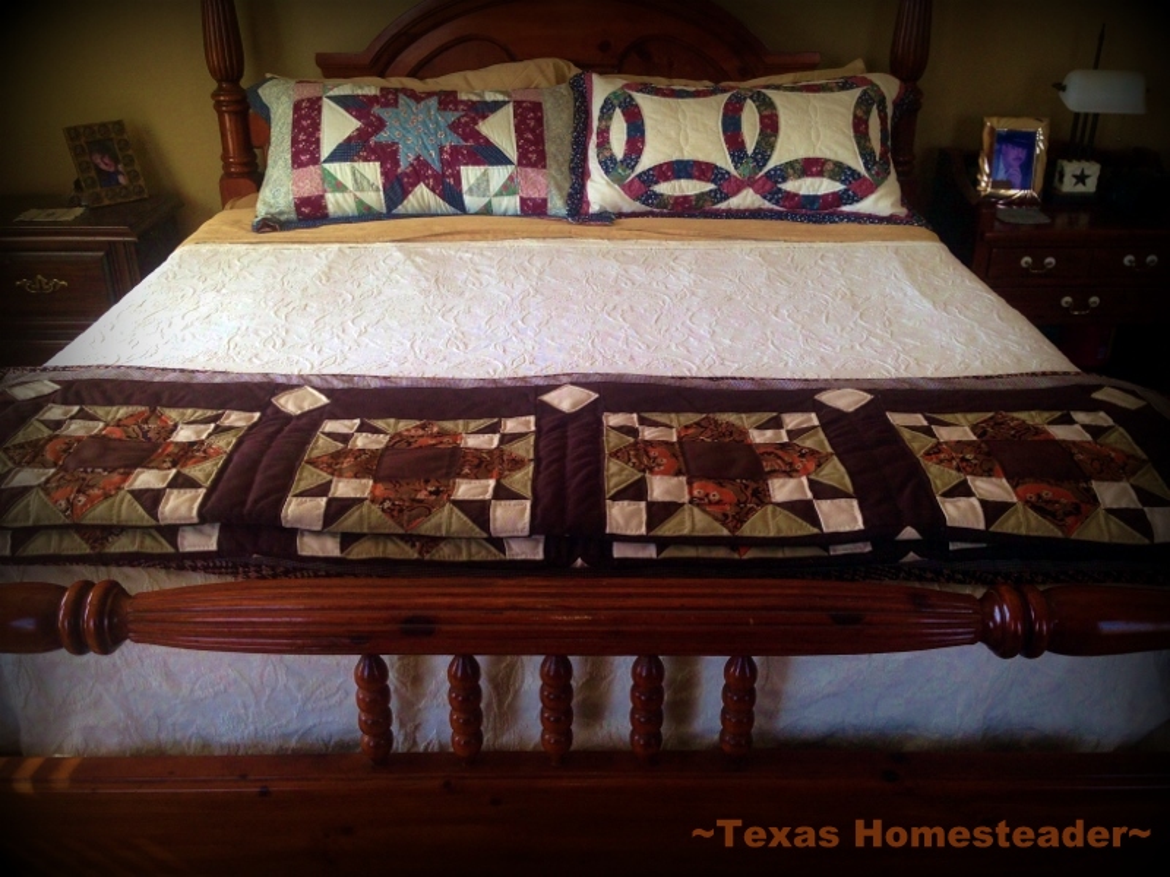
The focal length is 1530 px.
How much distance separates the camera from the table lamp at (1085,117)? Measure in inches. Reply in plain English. In camera coordinates, the table lamp at (1085,117) has a depth of 137.9in.
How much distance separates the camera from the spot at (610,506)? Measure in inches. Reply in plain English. In camera coordinates, the spot at (610,506) has a depth of 80.9in.
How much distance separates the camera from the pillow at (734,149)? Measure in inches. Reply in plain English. In camera coordinates, the pillow at (734,149) has a depth of 121.6in.
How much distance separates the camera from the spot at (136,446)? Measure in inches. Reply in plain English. In camera coordinates, the spot at (136,446) has a depth of 84.6in.
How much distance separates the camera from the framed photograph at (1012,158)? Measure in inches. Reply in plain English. In camera coordinates, the framed photograph at (1012,158) has a depth of 135.2in.
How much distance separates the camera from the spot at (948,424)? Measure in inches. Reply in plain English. In camera coordinates, the spot at (948,424) has a depth of 87.0in.
